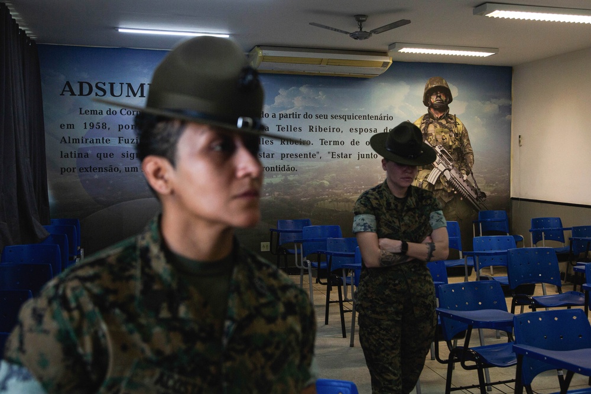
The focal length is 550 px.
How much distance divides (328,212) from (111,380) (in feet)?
27.3

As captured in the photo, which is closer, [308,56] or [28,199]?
[28,199]

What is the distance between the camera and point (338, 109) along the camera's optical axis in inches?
355

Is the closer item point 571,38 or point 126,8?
point 126,8

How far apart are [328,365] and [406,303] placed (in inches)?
78.3

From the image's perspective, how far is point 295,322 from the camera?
92 cm

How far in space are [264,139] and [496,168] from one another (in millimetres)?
4209

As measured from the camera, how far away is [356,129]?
29.9ft

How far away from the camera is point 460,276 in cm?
895

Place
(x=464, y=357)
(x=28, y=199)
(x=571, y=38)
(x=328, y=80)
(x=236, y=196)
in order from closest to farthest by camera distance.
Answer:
(x=236, y=196)
(x=464, y=357)
(x=28, y=199)
(x=571, y=38)
(x=328, y=80)

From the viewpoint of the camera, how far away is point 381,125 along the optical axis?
9.19 meters

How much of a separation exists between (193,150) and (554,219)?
836 cm

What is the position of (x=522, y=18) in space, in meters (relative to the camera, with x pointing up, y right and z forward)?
(2.07, 2.61, 6.32)

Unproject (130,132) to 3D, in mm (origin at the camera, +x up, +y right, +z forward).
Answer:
(971, -2468, 8188)

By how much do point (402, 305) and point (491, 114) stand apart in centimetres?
772

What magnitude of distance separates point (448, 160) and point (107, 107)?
5.56 meters

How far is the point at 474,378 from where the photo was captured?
14.1 feet

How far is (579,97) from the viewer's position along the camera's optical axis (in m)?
8.24

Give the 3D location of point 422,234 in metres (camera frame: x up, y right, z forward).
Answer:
(-0.20, 0.68, 2.93)

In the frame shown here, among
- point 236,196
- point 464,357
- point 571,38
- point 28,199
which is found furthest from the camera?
point 571,38

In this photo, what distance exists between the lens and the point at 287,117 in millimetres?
8828

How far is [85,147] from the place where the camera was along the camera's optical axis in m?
8.02

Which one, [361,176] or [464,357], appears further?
[361,176]
